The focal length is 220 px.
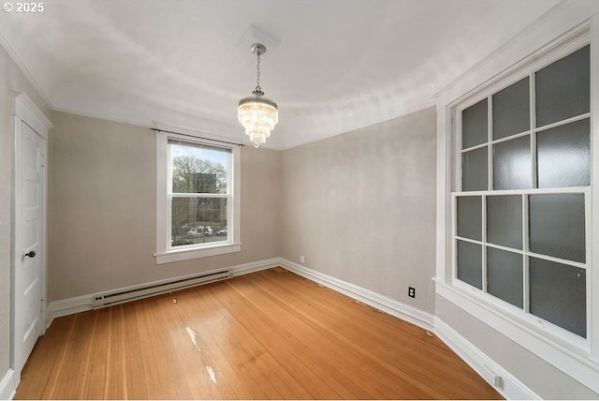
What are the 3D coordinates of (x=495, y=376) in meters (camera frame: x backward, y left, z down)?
(-1.56, -1.40, 1.25)

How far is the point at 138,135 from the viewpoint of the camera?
2.96m

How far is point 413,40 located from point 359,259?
2.44 meters

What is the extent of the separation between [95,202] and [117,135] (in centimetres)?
89

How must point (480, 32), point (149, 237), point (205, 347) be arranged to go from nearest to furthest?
point (480, 32) → point (205, 347) → point (149, 237)

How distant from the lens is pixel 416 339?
2143 millimetres

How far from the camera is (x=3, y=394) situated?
54.7 inches

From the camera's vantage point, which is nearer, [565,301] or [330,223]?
[565,301]

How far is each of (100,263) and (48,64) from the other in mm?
2156

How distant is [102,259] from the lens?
2727 mm

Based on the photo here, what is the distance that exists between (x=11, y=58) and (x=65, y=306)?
2497 mm

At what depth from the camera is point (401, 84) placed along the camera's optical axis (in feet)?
7.77

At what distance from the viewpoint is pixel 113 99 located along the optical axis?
108 inches

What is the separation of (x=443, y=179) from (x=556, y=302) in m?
1.16

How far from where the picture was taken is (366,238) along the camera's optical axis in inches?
116

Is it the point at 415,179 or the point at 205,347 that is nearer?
the point at 205,347

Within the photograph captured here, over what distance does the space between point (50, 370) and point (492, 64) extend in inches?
163

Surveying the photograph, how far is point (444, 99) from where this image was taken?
2.13 meters

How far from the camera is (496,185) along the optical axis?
5.65 ft

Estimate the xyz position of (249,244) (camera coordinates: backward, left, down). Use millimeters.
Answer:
(-4031, 922, 801)

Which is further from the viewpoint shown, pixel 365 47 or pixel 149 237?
pixel 149 237

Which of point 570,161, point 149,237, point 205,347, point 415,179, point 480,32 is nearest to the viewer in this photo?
point 570,161

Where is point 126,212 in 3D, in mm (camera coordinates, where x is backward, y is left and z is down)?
(-2893, 2281, 155)
